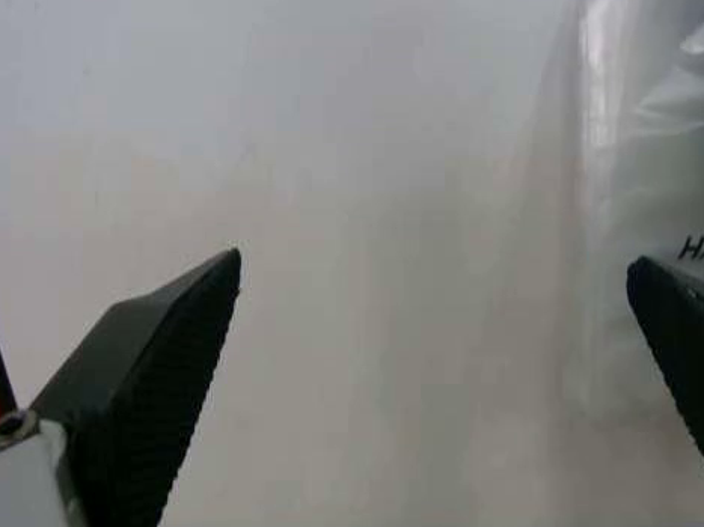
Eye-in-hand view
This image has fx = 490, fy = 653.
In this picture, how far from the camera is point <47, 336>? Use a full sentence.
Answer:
The camera's distance to point <47, 336> comes out to 579 mm.
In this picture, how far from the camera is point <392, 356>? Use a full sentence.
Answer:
The camera's distance to point <392, 356> comes out to 522 mm.
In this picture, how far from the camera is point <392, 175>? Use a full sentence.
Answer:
The camera's distance to point <392, 175> comes out to 468 mm.
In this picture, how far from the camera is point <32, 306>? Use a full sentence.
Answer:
The camera's distance to point <32, 306> comes out to 571 mm.
